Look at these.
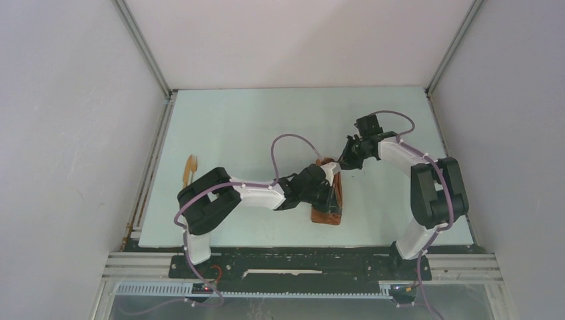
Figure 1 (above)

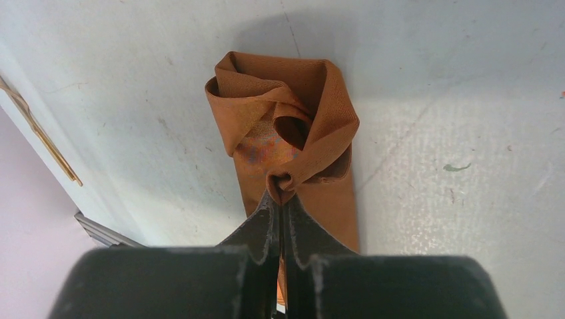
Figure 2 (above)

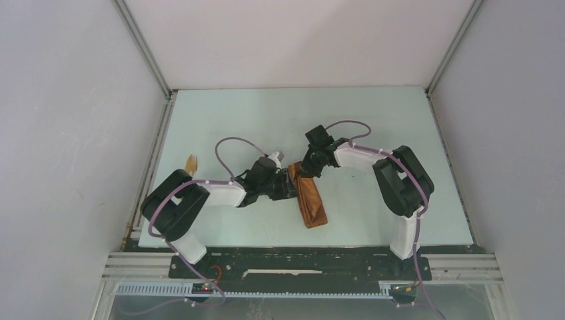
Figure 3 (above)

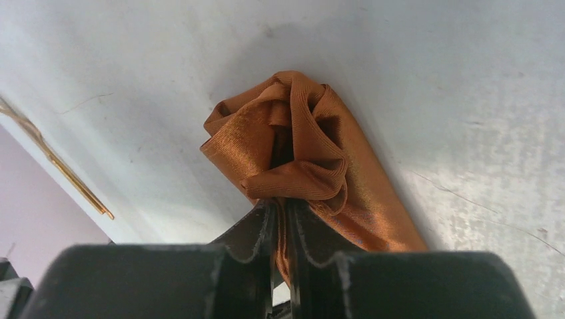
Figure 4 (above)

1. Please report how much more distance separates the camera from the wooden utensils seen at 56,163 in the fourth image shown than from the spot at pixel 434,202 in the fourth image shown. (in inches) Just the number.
10.9
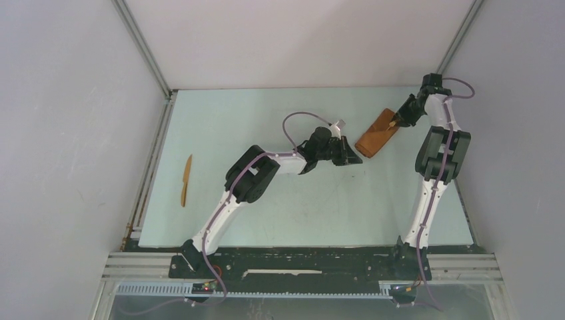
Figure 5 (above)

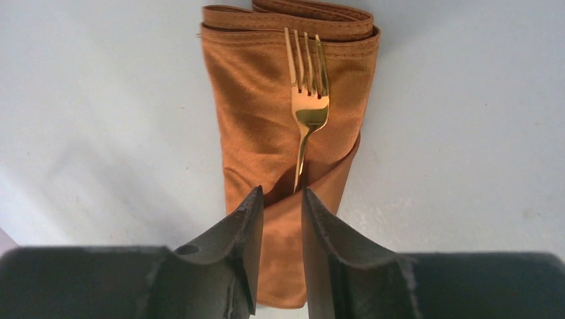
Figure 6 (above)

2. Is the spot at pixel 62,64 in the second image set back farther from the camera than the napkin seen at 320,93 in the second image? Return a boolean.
true
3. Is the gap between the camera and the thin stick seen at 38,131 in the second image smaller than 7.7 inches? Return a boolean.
false
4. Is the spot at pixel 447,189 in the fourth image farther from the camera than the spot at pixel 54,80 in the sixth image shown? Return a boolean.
false
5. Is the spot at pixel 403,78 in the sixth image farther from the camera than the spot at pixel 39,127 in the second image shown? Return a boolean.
false
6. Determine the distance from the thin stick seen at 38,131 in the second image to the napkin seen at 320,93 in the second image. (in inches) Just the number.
21.6
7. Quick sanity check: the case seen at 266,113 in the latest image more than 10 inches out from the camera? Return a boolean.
false
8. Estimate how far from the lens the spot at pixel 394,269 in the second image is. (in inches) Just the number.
1.3
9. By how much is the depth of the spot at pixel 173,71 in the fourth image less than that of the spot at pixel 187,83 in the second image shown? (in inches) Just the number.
2.3
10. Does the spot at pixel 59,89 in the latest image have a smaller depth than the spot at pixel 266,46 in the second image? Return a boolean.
false
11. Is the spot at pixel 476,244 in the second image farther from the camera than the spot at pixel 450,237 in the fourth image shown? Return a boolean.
true
